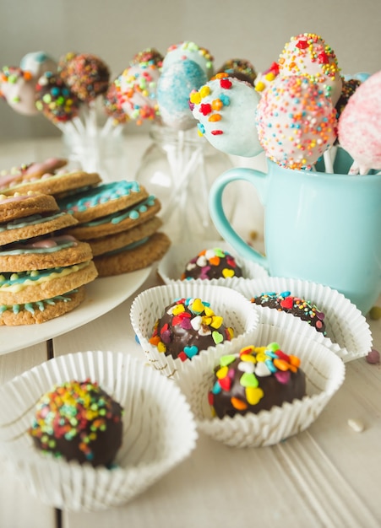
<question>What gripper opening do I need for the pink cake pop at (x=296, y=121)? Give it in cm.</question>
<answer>~3.7 cm</answer>
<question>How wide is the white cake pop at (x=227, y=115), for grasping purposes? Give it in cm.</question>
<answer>~4.4 cm</answer>
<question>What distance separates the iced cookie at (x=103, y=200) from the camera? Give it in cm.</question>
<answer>~45.4 cm</answer>
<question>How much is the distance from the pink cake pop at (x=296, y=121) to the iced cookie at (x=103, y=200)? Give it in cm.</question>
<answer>~15.0 cm</answer>
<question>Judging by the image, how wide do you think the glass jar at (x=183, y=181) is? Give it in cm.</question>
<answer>~8.5 cm</answer>
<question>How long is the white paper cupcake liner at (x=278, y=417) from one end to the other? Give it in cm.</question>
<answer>~7.3 cm</answer>
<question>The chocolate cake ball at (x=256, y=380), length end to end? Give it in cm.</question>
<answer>~4.3 cm</answer>
